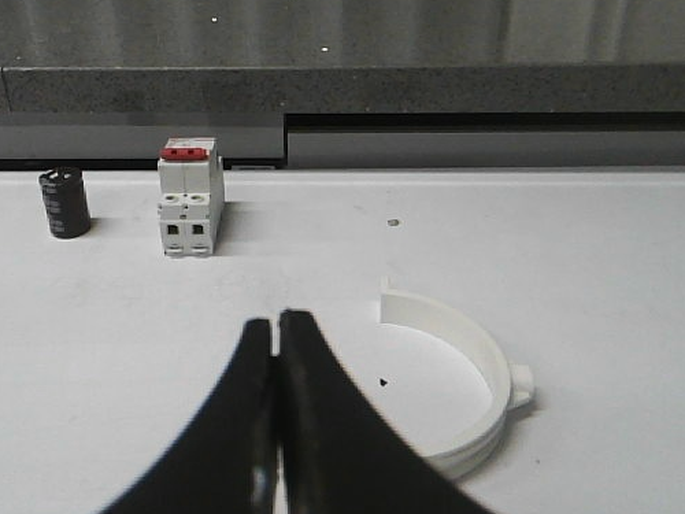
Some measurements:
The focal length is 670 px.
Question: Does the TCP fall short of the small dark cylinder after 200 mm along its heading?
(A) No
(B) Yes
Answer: (B)

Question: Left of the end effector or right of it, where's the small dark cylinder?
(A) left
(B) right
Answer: (A)

